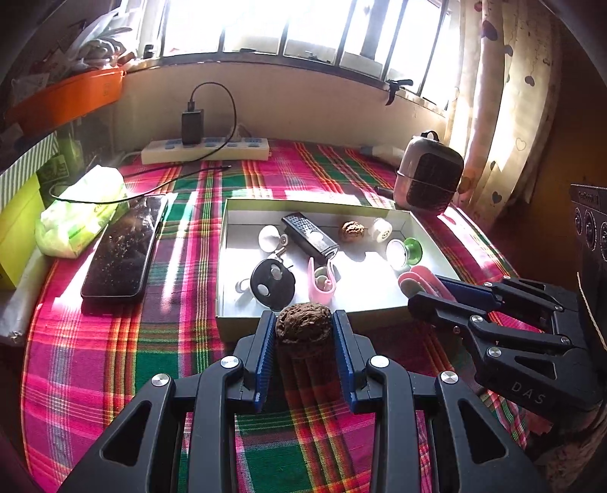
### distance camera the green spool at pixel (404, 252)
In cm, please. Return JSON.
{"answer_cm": 23.9}

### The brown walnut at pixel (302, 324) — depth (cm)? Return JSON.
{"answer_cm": 10.4}

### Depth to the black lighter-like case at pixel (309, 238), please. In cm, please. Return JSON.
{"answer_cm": 23.4}

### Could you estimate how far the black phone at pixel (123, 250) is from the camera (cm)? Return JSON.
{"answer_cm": 18.8}

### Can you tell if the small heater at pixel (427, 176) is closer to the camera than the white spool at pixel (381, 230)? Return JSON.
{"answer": false}

